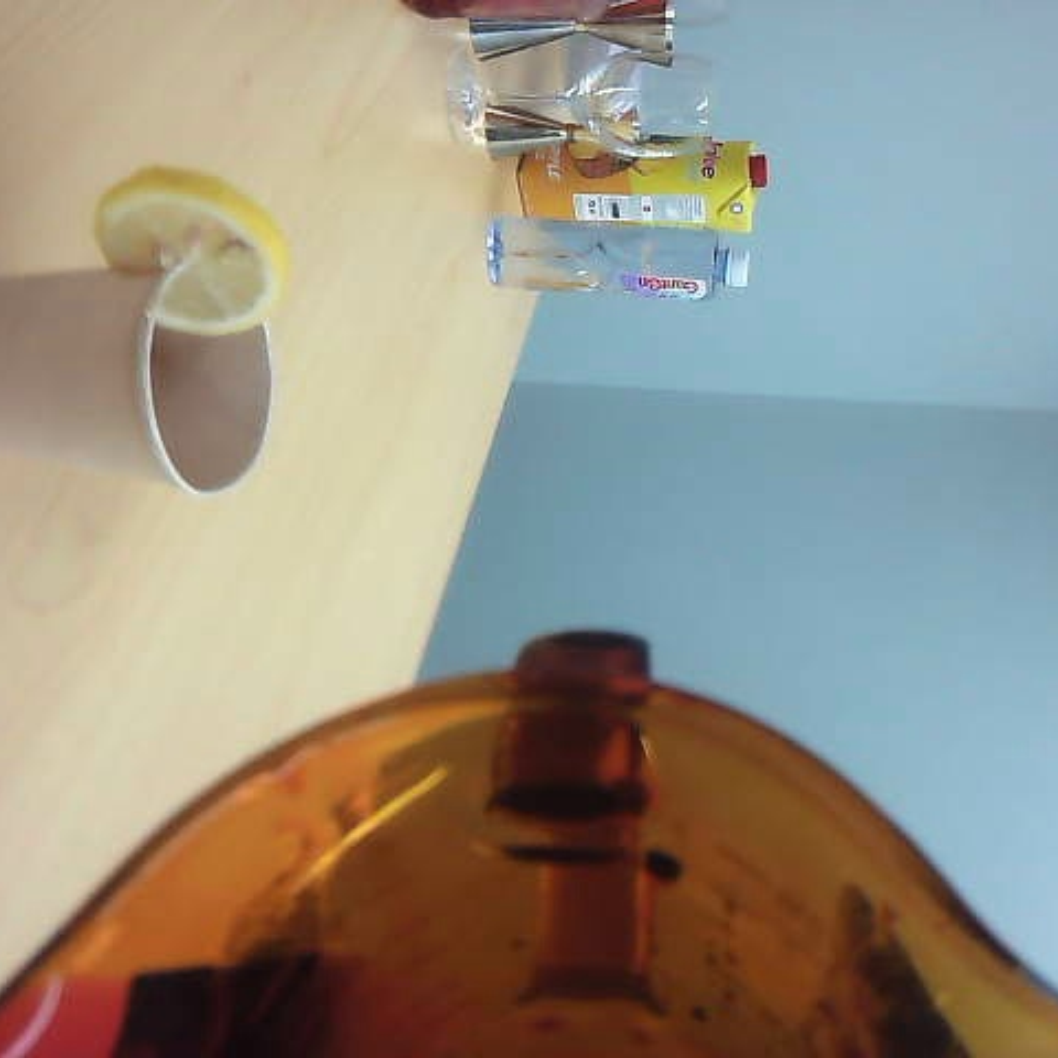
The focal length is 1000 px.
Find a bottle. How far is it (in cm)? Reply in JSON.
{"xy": [538, 254], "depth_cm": 91.5}
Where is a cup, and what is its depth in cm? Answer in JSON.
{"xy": [69, 369], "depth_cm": 29.0}
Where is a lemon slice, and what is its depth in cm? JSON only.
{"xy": [177, 221], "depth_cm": 29.0}
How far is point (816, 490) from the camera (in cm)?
251.2
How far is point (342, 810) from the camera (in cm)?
7.0
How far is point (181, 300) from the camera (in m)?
0.311
